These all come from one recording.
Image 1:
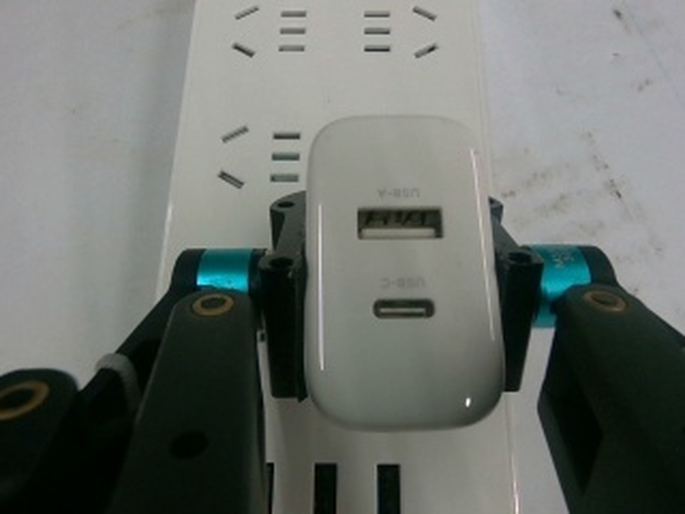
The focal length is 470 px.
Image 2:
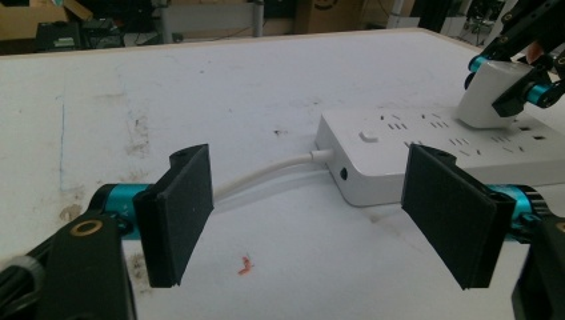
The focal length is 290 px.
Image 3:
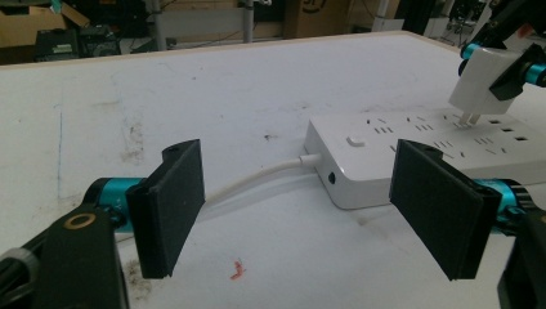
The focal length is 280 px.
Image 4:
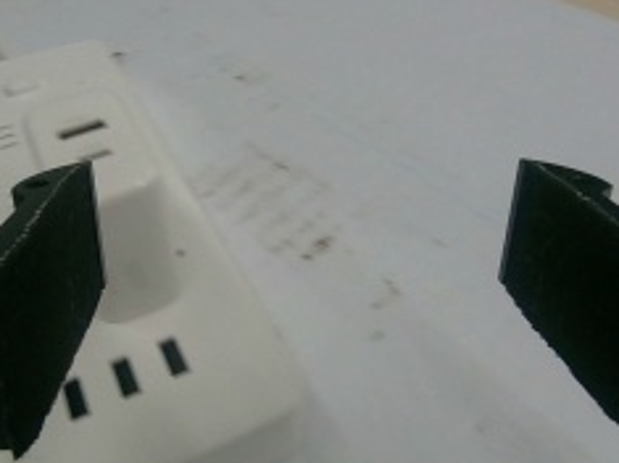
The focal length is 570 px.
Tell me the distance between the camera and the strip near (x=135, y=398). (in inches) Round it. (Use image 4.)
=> 6 inches
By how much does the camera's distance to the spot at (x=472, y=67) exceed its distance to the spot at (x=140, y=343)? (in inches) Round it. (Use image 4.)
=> 6 inches
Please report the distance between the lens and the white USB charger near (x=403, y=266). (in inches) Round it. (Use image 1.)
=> 3 inches
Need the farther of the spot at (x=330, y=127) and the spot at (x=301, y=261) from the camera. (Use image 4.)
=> The spot at (x=330, y=127)
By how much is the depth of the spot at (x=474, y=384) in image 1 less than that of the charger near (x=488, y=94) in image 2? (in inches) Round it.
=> 6 inches
